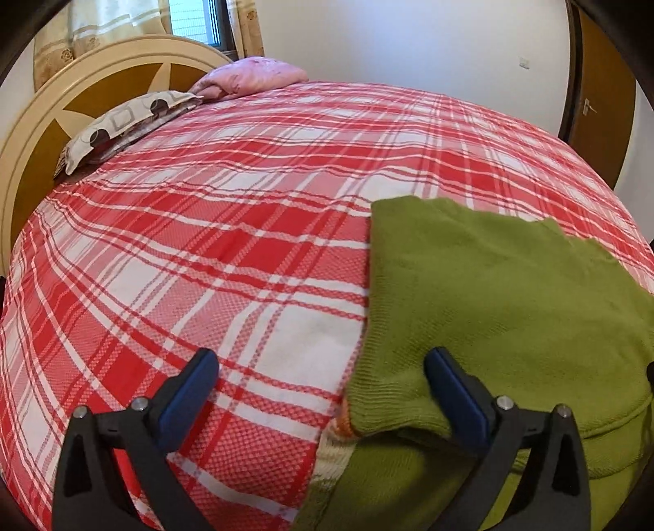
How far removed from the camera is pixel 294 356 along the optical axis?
11.7cm

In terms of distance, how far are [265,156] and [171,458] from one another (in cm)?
33.3

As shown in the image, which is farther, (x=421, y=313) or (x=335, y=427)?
(x=421, y=313)

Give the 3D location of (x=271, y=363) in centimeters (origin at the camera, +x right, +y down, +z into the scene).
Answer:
(-2.4, 4.2, 11.6)

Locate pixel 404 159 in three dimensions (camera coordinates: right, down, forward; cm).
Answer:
(10.0, -14.1, 26.1)

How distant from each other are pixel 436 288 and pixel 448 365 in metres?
0.04

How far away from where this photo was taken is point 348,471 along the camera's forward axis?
0.243ft

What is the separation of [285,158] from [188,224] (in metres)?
0.15

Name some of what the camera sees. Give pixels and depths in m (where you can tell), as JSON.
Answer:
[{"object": "green knitted sweater", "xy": [491, 306], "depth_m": 0.105}, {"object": "patterned pillow", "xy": [123, 123]}, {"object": "red plaid bed", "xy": [204, 245], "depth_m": 0.187}, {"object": "pink pillow", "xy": [254, 78], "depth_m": 0.814}]

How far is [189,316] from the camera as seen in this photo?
14.0 cm

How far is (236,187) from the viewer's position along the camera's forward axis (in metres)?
0.25

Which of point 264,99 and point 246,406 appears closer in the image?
point 246,406

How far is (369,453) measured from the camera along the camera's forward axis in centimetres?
7.9

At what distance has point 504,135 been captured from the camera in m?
0.39

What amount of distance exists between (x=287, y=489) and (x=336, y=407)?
0.04 metres

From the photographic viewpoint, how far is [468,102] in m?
0.73

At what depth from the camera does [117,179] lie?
34.5cm

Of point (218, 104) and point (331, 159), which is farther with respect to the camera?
point (218, 104)
